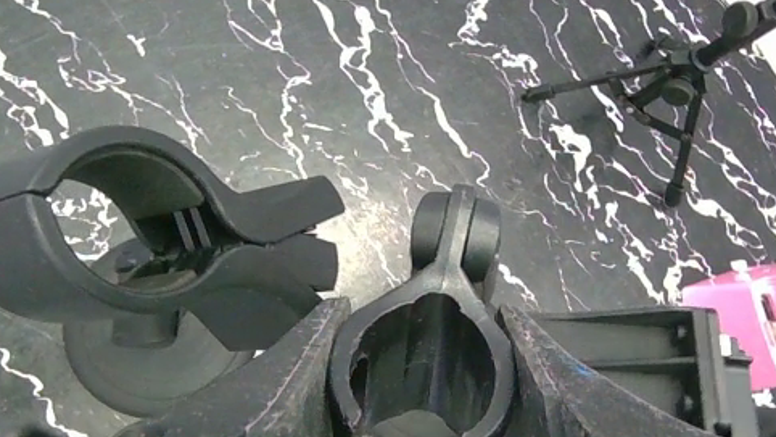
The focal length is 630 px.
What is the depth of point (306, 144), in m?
0.438
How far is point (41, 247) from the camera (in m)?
0.125
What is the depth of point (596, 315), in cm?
26.7
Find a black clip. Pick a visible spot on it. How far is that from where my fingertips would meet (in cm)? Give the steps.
Where the fingertips would meet: pixel (422, 317), depth ~ 14.9 cm
Black clip: pixel (422, 349), depth ~ 13.8 cm
Ahead = object depth - fingertip depth = 13.8 - 14.9 = -1.1 cm
Right of the fingertips ~ 0.0 cm
Down from the fingertips ~ 0.5 cm
Total distance = sqrt(ahead**2 + right**2 + down**2) = sqrt((-1.1)**2 + 0.0**2 + 0.5**2) = 1.2 cm
